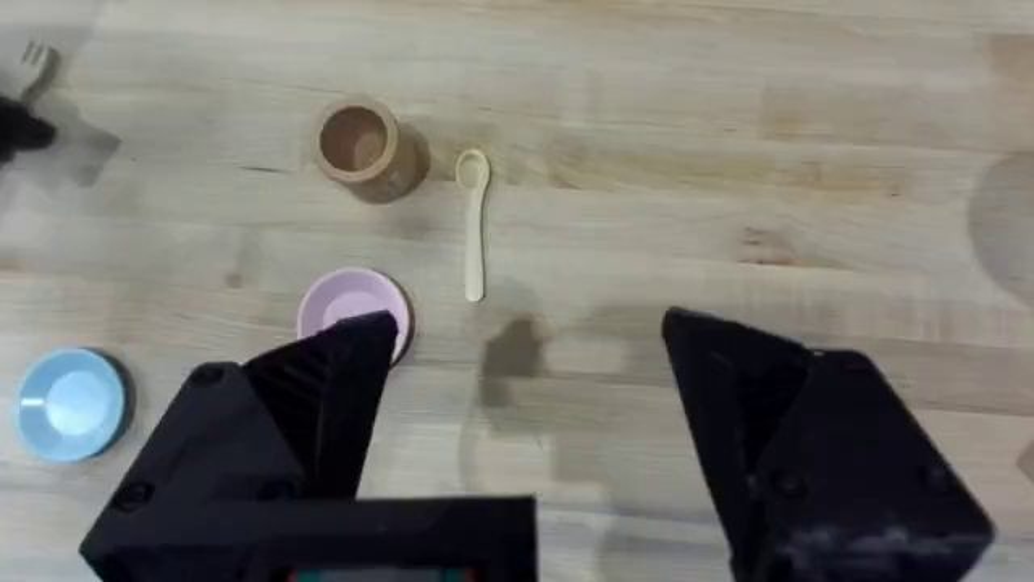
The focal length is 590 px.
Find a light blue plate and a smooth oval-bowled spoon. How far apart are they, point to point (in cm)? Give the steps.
Light blue plate: pixel (70, 390), depth ≈ 42.5 cm
Smooth oval-bowled spoon: pixel (472, 164), depth ≈ 43.2 cm
Offset in the image plane ≈ 33.3 cm
Depth offset = 43.2 − 42.5 = 0.7 cm
Straight-line distance = √(offset in the image plane² + depth offset²) = √(33.3² + 0.7²) = 33.3 cm
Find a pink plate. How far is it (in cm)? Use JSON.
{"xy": [353, 291], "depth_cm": 42.2}
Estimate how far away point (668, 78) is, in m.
0.435
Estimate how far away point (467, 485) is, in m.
0.409
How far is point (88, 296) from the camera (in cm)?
43.6
